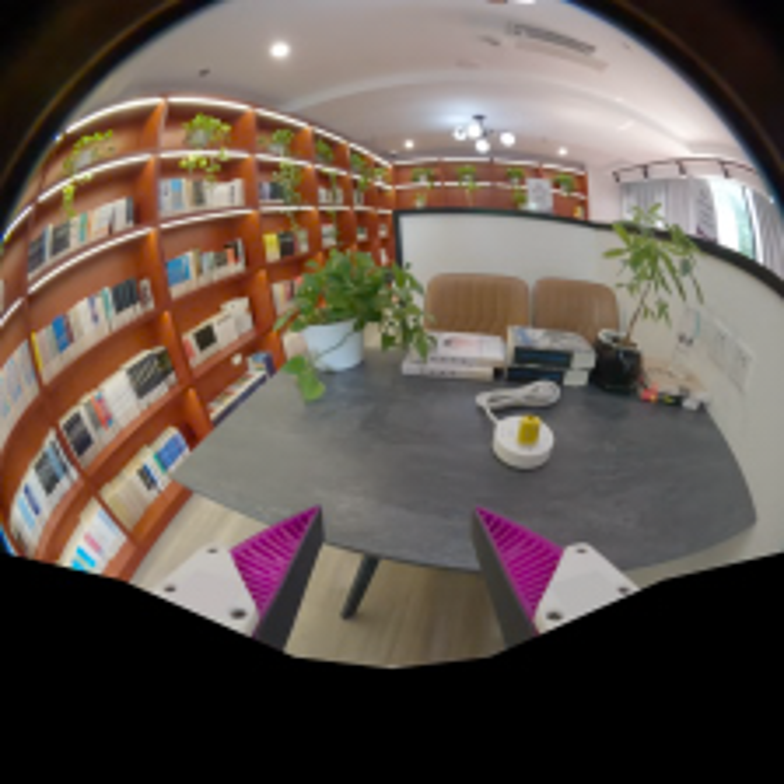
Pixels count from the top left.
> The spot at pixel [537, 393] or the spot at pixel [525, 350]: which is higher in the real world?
The spot at pixel [525, 350].
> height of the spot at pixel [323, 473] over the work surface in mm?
About 0 mm.
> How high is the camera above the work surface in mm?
About 341 mm.
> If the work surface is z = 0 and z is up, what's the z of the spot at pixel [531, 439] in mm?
About 45 mm.
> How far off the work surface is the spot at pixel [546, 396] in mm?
About 32 mm.
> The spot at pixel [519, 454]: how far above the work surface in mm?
About 30 mm.
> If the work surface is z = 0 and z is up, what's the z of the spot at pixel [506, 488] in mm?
About 0 mm.
